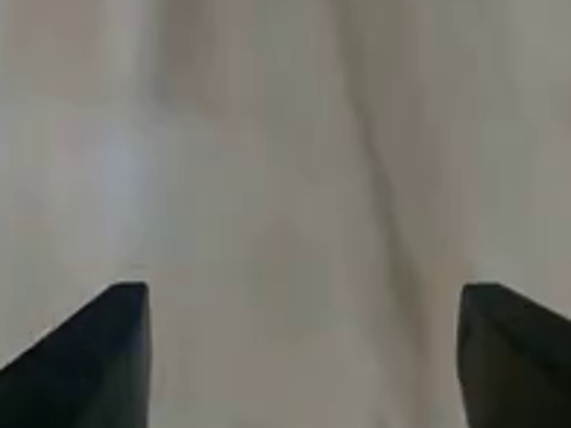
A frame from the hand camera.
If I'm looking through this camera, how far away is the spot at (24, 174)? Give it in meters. About 0.333 meters
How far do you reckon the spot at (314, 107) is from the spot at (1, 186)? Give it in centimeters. About 12.0 centimeters
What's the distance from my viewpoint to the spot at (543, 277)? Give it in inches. About 13.2 inches
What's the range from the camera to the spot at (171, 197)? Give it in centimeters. About 33.5 centimeters
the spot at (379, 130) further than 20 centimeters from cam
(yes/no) Yes
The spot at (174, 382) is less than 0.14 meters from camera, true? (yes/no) No
